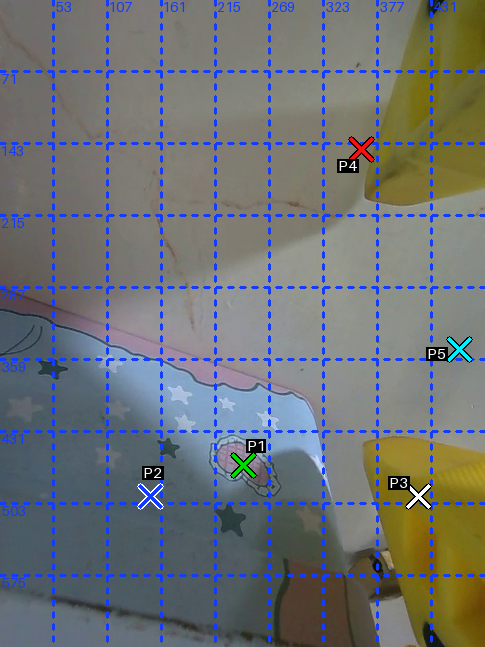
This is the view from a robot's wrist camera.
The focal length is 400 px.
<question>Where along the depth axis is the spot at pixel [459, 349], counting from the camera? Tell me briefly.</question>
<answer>Somewhere near 4.8 inches.</answer>
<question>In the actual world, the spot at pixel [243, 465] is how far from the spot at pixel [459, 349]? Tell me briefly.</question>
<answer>The distance is about 3.0 inches.</answer>
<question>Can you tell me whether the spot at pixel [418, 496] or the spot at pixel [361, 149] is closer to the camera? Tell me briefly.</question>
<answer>It's the spot at pixel [418, 496].</answer>
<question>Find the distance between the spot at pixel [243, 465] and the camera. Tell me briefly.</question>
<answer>3.7 inches or so.</answer>
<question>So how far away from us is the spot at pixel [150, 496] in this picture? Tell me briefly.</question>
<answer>The depth is 3.0 inches.</answer>
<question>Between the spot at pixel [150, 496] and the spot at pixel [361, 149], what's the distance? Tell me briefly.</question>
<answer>3.5 inches</answer>
